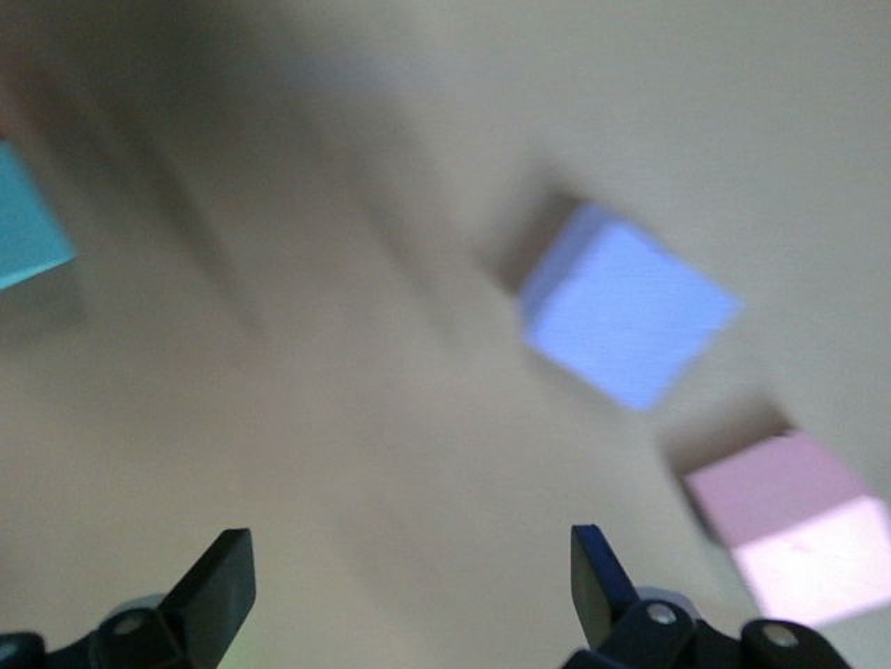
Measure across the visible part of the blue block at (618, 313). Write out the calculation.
Real size ≈ 5.8 cm
Edge pixels: (576, 374), (665, 249)
Apparent size = √((665 − 576)² + (374 − 249)²) = 153 px
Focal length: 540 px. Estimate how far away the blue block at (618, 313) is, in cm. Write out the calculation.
Depth = focal length × real size ÷ apparent size = 540 × 5.8 ÷ 153 = 20.5 cm
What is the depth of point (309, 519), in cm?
31.9
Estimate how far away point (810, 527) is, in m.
0.236
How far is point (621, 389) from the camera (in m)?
0.217
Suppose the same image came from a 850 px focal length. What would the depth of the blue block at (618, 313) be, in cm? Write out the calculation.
Depth = focal length × real size ÷ apparent size = 850 × 5.8 ÷ 153 = 32.2 cm
